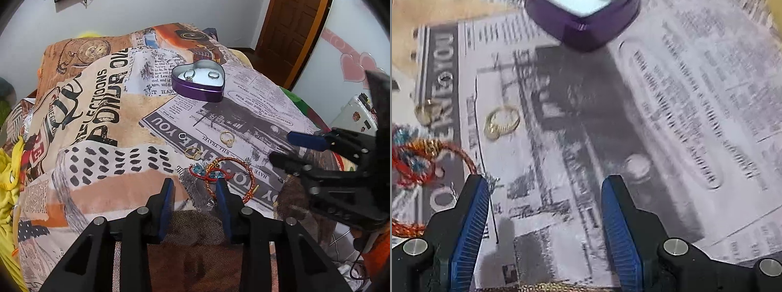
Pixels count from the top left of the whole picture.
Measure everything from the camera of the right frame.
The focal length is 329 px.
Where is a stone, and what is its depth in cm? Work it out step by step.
Position in the image: (502, 123)
Opposite edges: (483, 129), (519, 113)
Size in pixels = sqrt((519 - 483)^2 + (129 - 113)^2) = 39 px
Actual size: about 2.3 cm
Depth = focal length * actual size / size in pixels = 329 * 2.3 / 39 = 19.4 cm
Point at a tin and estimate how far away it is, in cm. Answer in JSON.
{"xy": [583, 14], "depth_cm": 21.7}
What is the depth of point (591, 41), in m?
0.23
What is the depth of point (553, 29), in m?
0.24
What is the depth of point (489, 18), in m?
0.27
